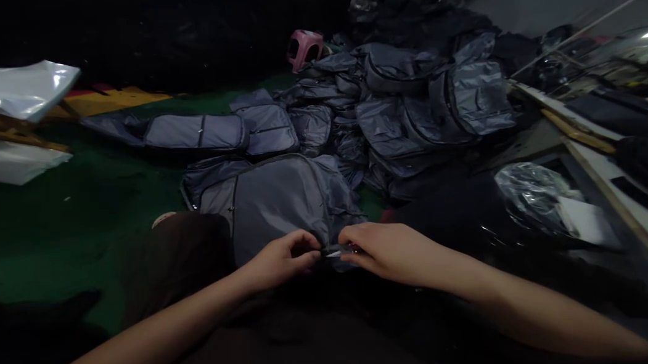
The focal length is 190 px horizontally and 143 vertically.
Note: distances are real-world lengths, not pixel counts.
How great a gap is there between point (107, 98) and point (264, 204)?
1542 millimetres

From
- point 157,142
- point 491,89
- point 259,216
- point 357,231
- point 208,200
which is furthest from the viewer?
point 491,89

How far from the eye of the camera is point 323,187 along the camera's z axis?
369mm

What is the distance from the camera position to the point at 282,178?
411mm

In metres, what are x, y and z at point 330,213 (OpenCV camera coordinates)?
(0.011, 0.072, 0.350)

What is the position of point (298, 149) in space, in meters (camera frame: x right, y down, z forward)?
(-0.156, -0.262, 1.148)

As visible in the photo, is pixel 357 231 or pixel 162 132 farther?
pixel 162 132

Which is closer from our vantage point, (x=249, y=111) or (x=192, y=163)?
(x=192, y=163)

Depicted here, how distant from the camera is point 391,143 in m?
1.07

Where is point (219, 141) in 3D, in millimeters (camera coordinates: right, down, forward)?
(-543, -277, 946)

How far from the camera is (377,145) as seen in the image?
1.08m

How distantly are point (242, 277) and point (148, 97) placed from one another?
5.537ft

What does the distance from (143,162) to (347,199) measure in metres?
1.03

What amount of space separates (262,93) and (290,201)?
1.36m

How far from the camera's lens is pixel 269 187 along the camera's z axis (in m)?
0.42

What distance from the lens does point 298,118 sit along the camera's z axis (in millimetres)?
1231

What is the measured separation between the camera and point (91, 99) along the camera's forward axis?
0.96 meters

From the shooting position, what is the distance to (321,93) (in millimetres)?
1290

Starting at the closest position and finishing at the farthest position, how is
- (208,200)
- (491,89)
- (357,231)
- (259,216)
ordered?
(357,231)
(259,216)
(208,200)
(491,89)

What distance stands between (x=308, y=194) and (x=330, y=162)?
4.55 inches

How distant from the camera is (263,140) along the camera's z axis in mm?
1078

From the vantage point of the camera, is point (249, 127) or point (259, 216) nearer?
point (259, 216)

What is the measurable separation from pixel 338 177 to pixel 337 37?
2955 millimetres
